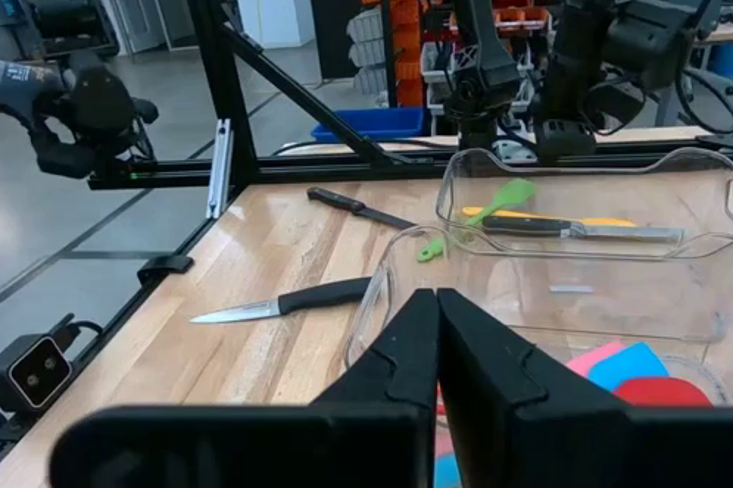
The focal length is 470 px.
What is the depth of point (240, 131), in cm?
72.6
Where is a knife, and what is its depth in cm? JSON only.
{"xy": [343, 291], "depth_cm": 46.9}
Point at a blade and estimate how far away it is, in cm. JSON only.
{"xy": [264, 309], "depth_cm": 47.3}
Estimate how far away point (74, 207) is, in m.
3.005
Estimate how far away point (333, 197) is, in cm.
66.7
